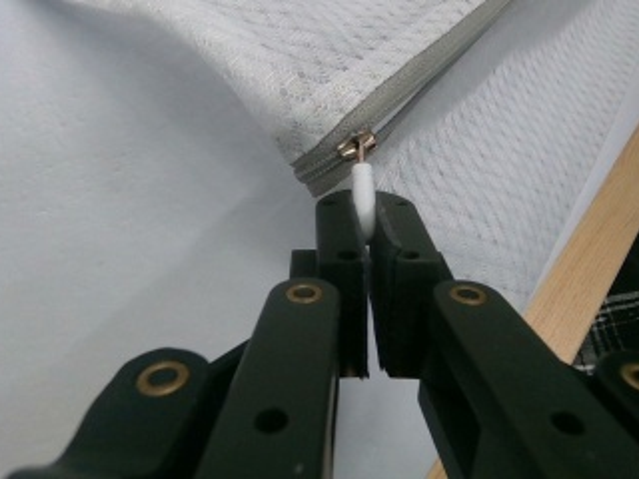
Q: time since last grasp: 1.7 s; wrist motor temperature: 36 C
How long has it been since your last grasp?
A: 1.7 s
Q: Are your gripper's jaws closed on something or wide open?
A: Closed on something
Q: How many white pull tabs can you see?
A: One
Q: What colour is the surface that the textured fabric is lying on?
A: White
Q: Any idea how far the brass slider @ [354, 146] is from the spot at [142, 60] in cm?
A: 8.9cm
